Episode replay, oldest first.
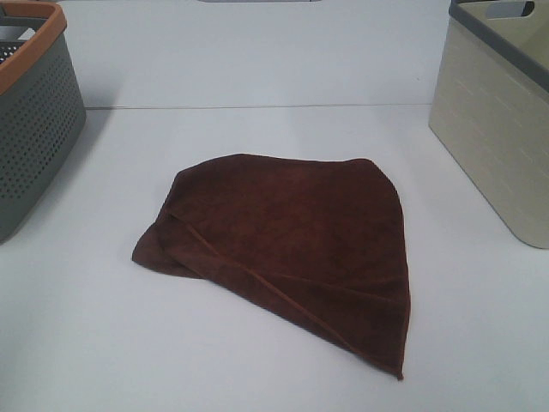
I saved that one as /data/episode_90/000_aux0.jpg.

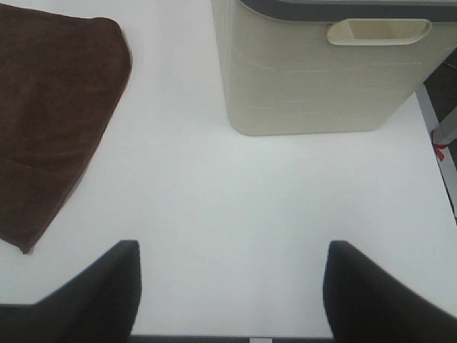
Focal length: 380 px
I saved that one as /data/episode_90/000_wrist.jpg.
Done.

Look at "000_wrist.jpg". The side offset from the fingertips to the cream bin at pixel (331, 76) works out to 104mm right.
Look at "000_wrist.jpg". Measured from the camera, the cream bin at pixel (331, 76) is 378mm away.
